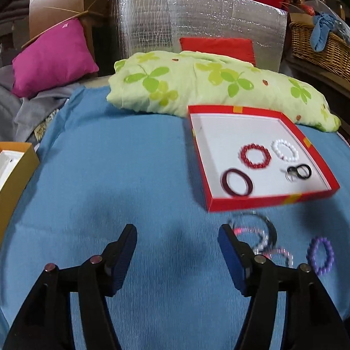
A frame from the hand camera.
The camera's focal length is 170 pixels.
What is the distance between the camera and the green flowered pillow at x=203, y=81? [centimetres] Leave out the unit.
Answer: 35.7
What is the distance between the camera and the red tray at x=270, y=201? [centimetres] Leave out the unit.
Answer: 19.3
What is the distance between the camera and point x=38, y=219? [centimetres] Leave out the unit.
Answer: 19.6
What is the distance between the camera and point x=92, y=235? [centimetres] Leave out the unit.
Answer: 18.4
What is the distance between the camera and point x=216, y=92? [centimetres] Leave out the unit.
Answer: 36.1
